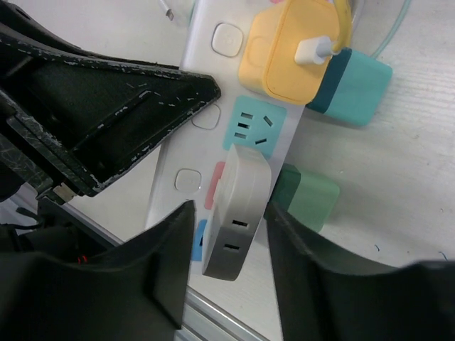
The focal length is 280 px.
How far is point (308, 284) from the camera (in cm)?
7.1
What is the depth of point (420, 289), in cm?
3.4
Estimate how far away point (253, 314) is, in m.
0.269
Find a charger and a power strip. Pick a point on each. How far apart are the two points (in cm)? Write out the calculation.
Charger: at (242, 192), depth ≈ 12.1 cm
Power strip: at (247, 118), depth ≈ 15.9 cm
Difference in the image plane ≈ 3.9 cm
Depth difference = 15.9 − 12.1 = 3.8 cm
Distance = √(difference in the image plane² + depth difference²) = √(3.9² + 3.8²) = 5.4 cm
